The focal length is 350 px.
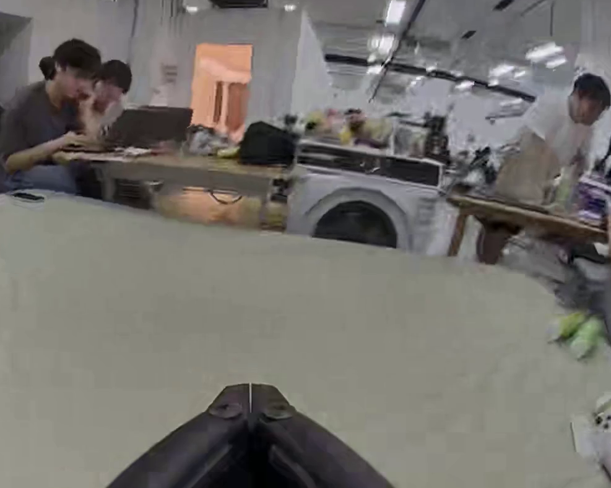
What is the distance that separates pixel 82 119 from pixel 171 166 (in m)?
0.58

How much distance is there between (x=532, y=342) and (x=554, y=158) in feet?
4.46

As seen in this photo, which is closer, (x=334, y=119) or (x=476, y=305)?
(x=476, y=305)

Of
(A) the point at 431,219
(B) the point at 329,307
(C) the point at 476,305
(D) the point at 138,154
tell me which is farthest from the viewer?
(A) the point at 431,219

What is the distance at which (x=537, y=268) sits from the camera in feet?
10.79

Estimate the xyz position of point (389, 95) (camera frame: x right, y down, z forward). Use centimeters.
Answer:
(207.0, -344.8, 773.8)

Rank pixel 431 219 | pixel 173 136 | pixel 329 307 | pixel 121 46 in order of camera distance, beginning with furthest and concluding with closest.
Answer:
pixel 121 46, pixel 173 136, pixel 431 219, pixel 329 307

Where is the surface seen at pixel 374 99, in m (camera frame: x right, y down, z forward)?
(1.690, -3.337, 7.766)

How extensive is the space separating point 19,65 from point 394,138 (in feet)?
16.67

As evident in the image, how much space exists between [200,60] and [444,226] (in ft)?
19.35

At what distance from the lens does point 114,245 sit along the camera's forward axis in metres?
0.77

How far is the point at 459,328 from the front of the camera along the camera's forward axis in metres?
0.65

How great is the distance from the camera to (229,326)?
0.55m

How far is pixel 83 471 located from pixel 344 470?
320mm

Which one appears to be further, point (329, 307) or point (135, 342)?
point (329, 307)

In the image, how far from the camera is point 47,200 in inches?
40.44

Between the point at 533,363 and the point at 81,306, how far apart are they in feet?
2.64

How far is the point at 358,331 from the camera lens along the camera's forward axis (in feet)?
1.96

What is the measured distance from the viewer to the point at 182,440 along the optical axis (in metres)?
0.08

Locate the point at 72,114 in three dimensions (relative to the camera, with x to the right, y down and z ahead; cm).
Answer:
(-107.6, -62.0, 132.9)

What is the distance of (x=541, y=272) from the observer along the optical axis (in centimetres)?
323.2

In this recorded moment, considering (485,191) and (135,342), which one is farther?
(485,191)

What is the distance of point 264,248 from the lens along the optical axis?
0.94m
